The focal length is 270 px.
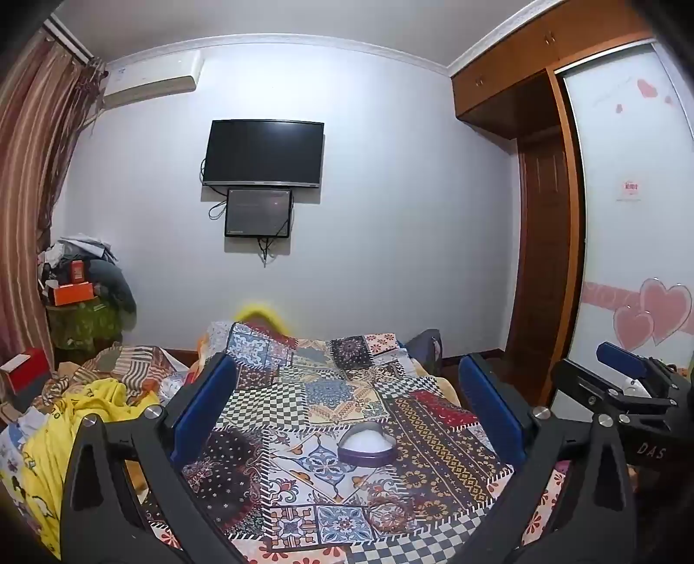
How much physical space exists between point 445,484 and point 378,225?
1568 mm

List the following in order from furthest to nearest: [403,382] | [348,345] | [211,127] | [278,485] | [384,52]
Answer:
[384,52] > [211,127] > [348,345] > [403,382] > [278,485]

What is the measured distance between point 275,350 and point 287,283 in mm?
826

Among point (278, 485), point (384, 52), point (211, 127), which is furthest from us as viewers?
point (384, 52)

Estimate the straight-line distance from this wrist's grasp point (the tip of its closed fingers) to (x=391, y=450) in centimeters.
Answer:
34.8

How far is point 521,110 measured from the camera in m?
1.341

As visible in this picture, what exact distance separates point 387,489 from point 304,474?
127 mm

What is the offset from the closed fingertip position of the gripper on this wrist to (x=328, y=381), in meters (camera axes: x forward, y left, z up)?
(0.505, 0.048, -0.221)

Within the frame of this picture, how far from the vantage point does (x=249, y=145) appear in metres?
1.384

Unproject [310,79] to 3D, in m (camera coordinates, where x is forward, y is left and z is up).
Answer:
(1.463, 0.263, 1.396)

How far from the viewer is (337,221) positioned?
164.9cm

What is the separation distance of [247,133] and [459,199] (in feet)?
5.090

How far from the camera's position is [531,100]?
1.157 meters

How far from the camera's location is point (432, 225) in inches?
71.26

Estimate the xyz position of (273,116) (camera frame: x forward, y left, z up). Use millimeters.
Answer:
(1454, 489, 1064)

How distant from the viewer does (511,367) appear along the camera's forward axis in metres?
1.909

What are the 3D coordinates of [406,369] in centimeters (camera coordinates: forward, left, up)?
(90.2, -20.8, -32.2)

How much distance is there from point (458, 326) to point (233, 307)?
1.673m

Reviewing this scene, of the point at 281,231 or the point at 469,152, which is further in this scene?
the point at 469,152

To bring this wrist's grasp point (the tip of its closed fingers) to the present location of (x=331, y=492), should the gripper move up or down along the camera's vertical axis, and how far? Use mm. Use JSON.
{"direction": "down", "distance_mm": 261}

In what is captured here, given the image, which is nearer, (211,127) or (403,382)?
(403,382)

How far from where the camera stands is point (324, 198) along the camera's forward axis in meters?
1.610

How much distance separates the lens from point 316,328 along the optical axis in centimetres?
170.8

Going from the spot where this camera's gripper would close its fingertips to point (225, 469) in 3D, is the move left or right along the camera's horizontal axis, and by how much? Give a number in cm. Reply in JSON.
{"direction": "left", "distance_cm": 18.6}

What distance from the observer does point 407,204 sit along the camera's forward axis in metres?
1.744

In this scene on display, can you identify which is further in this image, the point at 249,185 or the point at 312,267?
the point at 312,267

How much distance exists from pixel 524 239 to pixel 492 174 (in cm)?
61.1
